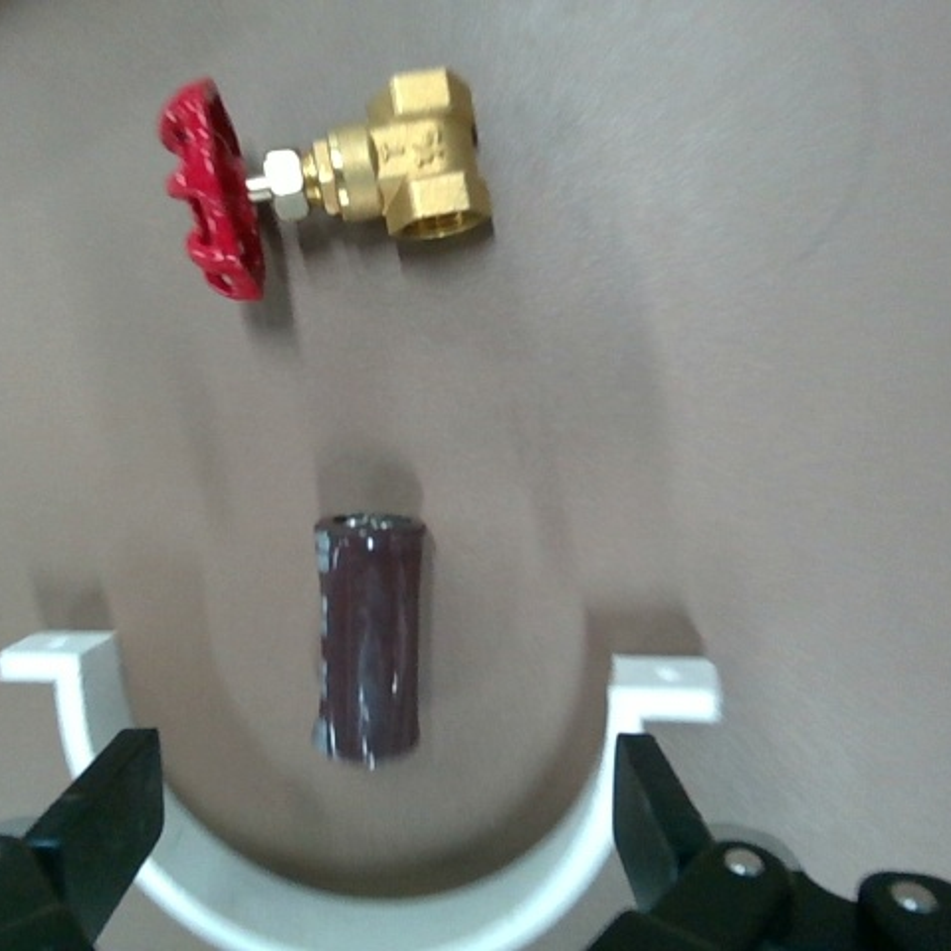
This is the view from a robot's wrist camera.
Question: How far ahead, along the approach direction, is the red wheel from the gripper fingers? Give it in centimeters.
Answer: 1.8cm

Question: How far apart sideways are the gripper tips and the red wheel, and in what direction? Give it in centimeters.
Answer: 4.0cm left

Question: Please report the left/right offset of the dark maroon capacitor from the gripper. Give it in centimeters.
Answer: 0.6cm left

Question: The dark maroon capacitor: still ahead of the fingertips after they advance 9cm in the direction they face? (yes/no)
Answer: no

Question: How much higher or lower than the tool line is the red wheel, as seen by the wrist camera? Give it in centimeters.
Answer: 12.8cm up

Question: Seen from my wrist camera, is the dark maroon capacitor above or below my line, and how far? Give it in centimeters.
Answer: 2.0cm up

